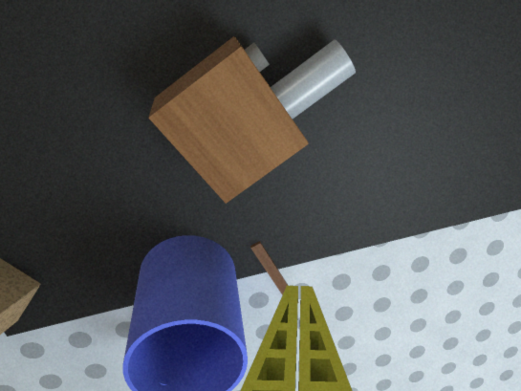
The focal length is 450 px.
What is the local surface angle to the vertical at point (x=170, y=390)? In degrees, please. 0°
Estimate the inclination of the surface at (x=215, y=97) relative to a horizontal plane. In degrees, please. 0°
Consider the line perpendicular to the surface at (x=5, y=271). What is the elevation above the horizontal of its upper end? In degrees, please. 0°
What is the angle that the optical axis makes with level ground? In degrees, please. 64°
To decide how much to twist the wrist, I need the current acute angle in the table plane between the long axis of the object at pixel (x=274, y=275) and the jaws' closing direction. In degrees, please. 63°
